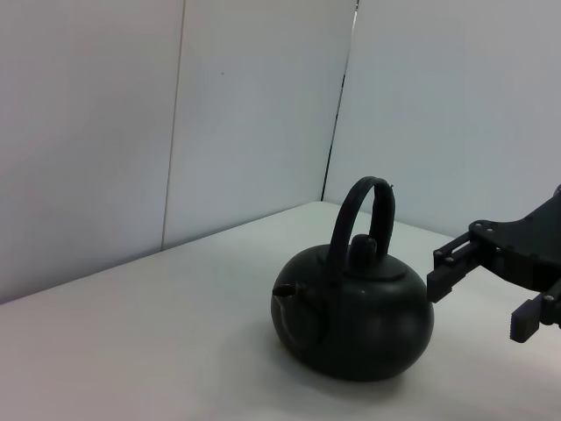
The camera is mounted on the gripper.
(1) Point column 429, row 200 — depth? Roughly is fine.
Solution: 89 centimeters
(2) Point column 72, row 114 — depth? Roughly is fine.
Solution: 50 centimeters
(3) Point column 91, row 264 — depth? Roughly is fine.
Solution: 57 centimeters
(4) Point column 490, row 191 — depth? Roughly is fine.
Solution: 84 centimeters
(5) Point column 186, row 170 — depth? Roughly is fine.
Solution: 65 centimeters
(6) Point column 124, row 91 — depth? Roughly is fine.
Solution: 54 centimeters
